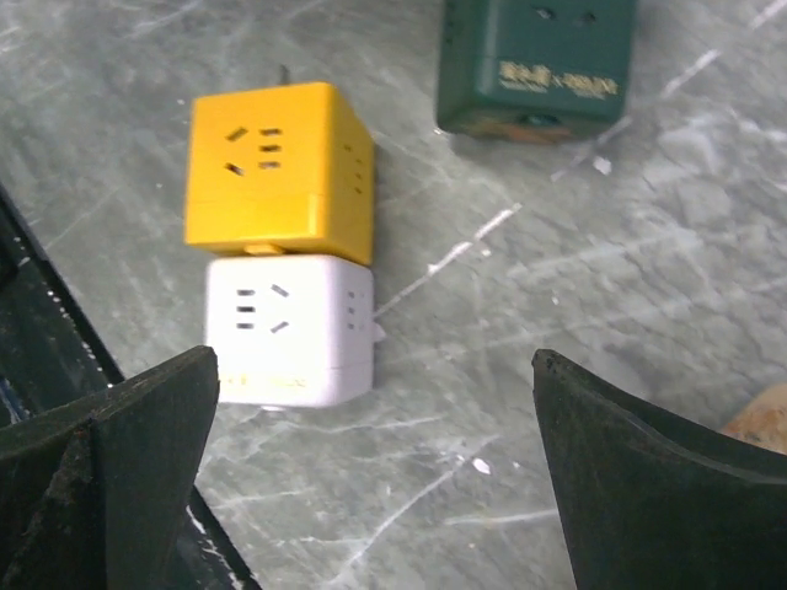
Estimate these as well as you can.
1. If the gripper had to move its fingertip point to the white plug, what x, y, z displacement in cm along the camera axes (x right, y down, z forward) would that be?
(-3.3, -0.4, 5.0)
